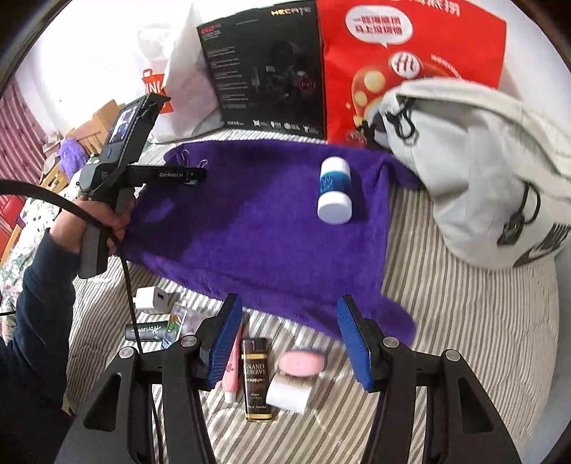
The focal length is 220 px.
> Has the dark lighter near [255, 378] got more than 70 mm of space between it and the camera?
yes
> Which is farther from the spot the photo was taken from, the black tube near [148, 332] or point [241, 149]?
point [241, 149]
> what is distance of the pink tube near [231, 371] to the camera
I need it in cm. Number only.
16.2
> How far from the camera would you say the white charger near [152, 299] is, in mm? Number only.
191
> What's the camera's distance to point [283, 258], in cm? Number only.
22.3
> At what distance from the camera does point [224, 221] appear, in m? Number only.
0.258
